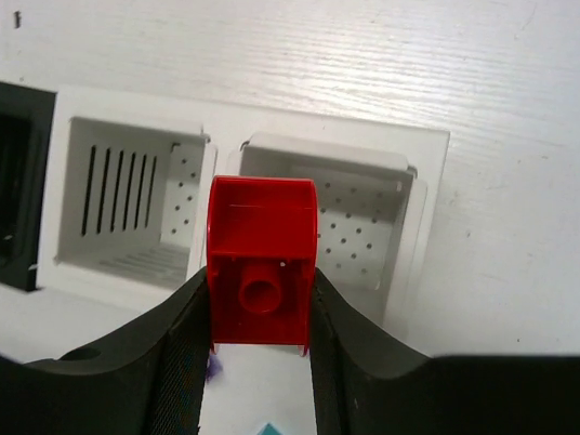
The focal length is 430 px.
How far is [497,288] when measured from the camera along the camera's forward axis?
0.291 meters

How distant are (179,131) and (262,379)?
21.9 cm

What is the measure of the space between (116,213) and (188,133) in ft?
0.316

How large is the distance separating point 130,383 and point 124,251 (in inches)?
8.73

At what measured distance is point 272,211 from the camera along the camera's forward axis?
136 mm

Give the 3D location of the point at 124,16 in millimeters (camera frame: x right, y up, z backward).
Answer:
(-133, 161, -340)

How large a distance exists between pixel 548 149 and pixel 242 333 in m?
0.248

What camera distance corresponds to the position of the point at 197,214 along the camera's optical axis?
19.5 cm

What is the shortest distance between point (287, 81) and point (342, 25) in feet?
0.178

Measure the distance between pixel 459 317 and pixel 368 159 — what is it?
0.574 ft

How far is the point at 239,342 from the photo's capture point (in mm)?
137

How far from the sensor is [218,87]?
32.6cm

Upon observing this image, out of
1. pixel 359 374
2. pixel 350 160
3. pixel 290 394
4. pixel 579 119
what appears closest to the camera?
pixel 359 374

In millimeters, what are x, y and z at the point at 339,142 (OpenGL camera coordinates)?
(21, 32, -181)

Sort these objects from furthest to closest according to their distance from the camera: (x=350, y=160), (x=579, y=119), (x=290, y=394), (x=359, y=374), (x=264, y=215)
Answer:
(x=290, y=394)
(x=579, y=119)
(x=350, y=160)
(x=264, y=215)
(x=359, y=374)

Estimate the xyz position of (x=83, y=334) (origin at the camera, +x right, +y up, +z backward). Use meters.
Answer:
(-0.183, -0.104, -0.366)

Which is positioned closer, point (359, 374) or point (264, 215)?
point (359, 374)

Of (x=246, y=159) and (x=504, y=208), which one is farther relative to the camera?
(x=504, y=208)

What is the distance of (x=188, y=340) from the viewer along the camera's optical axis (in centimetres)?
10.2

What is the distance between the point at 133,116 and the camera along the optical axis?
0.657 ft

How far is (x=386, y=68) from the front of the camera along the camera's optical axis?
299mm

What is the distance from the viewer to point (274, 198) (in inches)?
5.39

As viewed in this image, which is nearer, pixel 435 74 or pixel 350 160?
pixel 350 160
